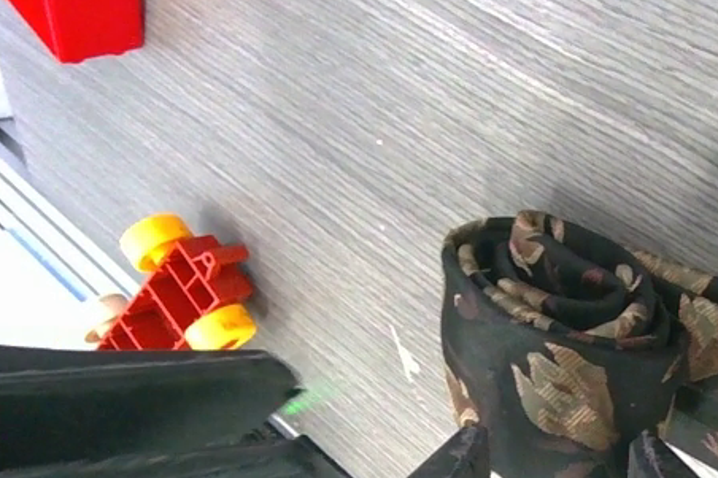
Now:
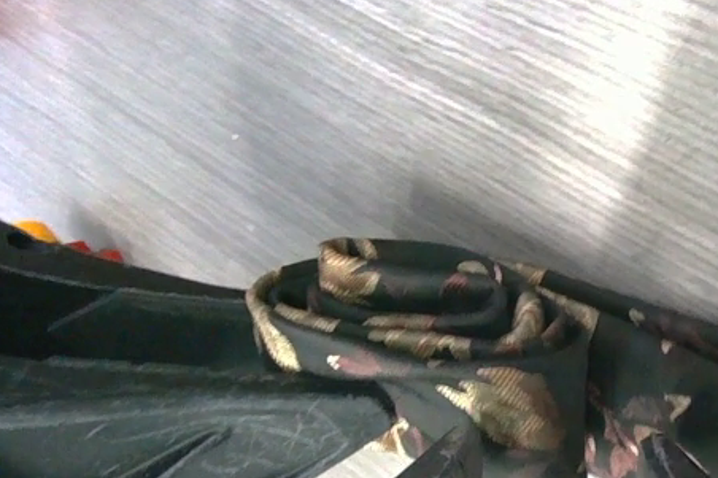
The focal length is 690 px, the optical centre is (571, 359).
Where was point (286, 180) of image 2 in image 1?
[425, 183]
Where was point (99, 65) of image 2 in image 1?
[255, 74]
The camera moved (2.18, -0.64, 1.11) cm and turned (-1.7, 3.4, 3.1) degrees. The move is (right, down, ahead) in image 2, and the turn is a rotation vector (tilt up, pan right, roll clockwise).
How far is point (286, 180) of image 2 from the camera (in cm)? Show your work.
Match in image 1: (425, 183)
Lens distortion: small
Without the rotation = (425, 183) rotated by (1.7, -3.4, -3.1) degrees = (370, 168)
Shift in x = 370 - 286 = 84 px
Pixels from centre = 370 - 571 = -201 px
Depth = (focal length * move right - pixels from centre * move ahead) / shift = (690 * 2.18 - (-201) * 1.11) / 84 = (1504.2 - (-223.11)) / 84 = 1727.31 / 84 = 20.6 cm
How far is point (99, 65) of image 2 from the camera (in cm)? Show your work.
Match in image 1: (255, 74)
Lens distortion: too large to triangulate
Depth: about 22.2 cm
